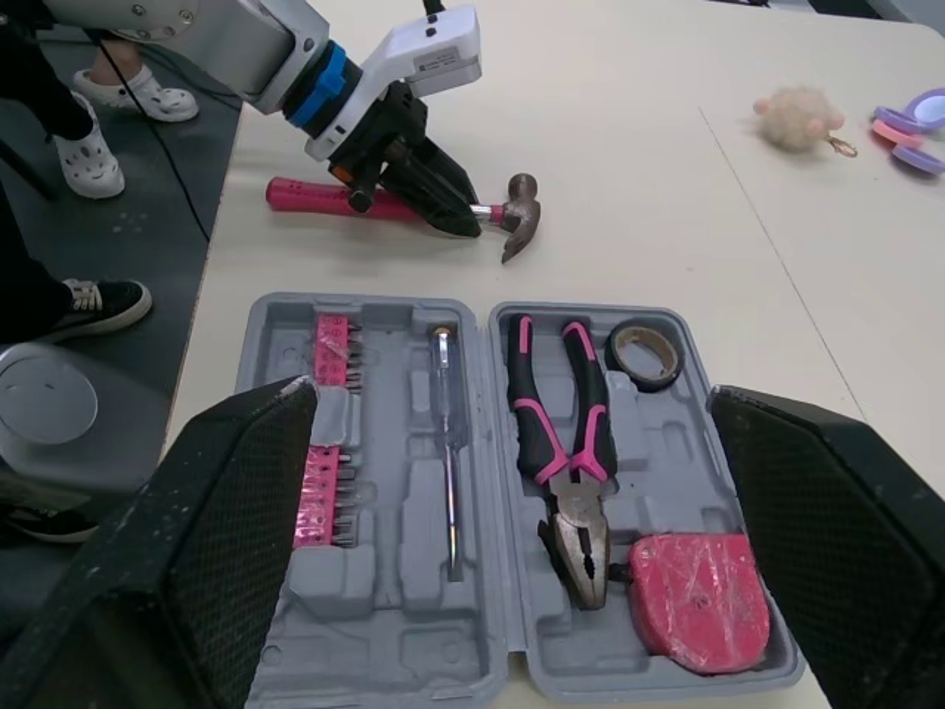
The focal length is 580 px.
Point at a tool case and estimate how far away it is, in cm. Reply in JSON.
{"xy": [372, 628], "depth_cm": 23.5}
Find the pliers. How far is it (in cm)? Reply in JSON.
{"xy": [576, 535], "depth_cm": 25.5}
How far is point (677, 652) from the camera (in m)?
0.231
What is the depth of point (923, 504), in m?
0.061
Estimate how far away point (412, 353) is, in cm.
31.6
